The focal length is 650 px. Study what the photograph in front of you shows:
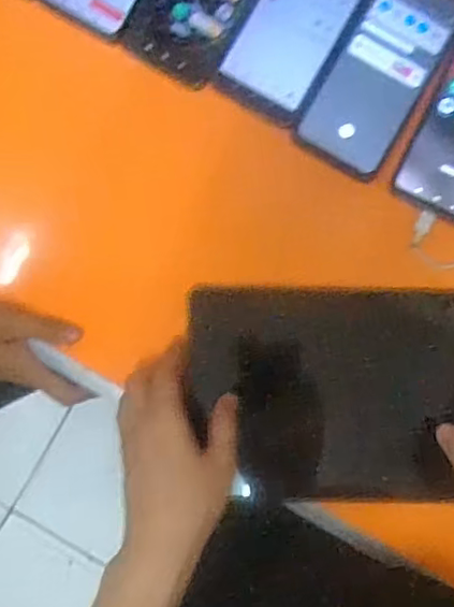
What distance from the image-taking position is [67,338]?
0.528m

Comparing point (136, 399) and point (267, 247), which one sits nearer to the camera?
point (136, 399)

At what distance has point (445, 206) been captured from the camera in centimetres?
51.4

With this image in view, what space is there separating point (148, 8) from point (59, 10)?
70 mm

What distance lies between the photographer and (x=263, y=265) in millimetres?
527

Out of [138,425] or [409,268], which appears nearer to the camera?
[138,425]

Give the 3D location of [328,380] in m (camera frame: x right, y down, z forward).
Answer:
(0.083, 0.063, 0.527)

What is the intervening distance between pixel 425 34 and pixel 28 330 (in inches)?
15.53

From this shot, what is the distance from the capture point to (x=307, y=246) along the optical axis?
20.76 inches

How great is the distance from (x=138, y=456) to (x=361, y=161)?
0.285 metres

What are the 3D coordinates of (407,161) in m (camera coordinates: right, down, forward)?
(0.145, -0.114, 0.518)

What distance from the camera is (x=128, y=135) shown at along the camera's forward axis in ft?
1.731

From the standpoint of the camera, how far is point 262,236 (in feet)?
1.730

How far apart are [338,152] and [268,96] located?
0.071 metres

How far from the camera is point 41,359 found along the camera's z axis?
1.723 ft

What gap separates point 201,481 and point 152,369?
0.095 metres

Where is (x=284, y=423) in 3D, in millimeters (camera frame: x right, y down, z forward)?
(47, 97, 523)

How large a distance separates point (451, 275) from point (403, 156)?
10.3 centimetres

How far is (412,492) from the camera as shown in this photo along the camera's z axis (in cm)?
50.9

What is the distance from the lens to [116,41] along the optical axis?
52.1 cm

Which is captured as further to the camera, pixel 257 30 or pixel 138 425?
pixel 257 30
